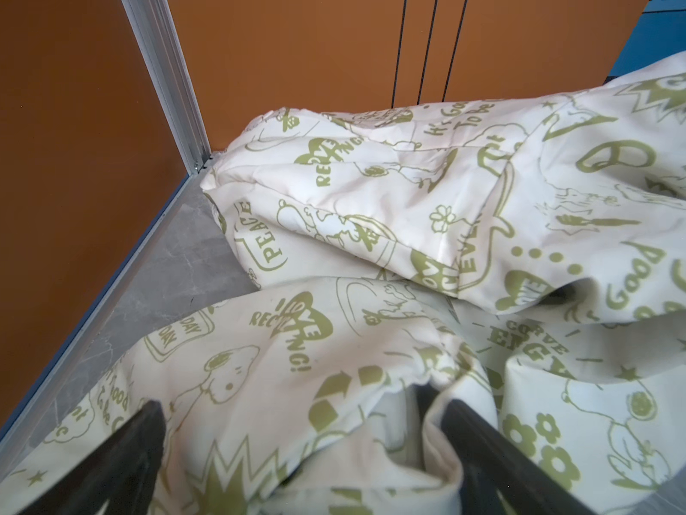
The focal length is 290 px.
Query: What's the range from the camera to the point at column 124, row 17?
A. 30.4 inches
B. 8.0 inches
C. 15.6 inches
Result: C
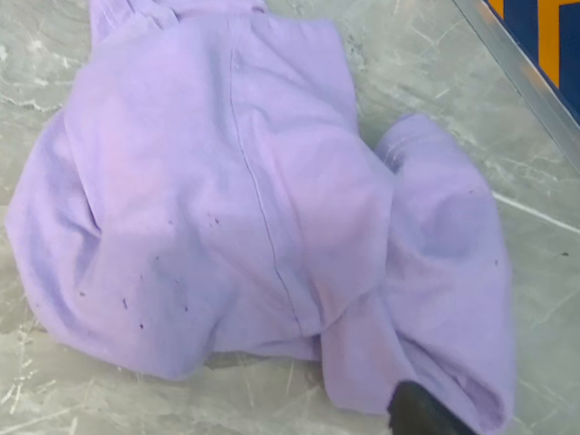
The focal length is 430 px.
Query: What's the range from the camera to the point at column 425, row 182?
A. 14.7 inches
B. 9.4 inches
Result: B
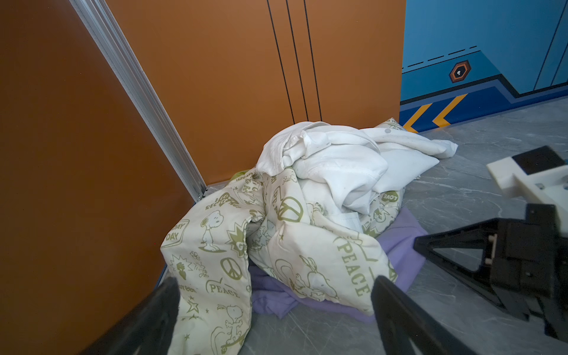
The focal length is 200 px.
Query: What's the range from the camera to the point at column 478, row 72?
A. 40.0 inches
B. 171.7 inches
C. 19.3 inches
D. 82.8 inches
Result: C
